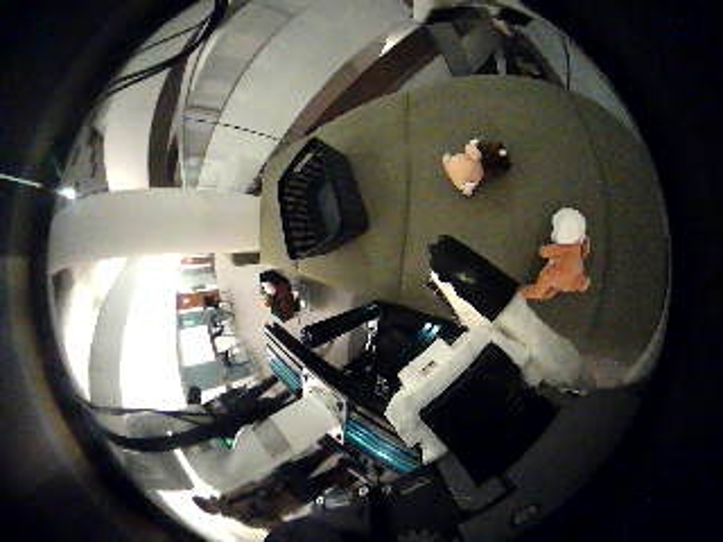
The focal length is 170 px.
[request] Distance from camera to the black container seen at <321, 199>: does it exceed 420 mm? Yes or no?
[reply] yes
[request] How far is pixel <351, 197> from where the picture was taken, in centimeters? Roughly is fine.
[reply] 49 cm
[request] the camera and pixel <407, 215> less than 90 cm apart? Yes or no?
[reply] yes
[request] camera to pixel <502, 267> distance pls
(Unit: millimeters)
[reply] 317 mm
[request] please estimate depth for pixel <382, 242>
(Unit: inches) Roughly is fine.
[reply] 20 in
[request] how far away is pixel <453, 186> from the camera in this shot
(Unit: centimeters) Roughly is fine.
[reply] 37 cm
